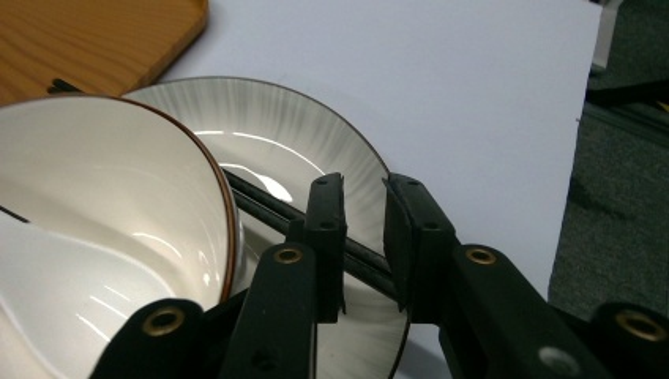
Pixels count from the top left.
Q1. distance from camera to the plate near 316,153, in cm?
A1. 17.0 cm

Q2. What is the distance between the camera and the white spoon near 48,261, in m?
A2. 0.117 m

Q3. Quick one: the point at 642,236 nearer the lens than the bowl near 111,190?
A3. no

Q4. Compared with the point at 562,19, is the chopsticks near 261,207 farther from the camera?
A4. no

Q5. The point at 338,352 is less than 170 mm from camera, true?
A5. yes

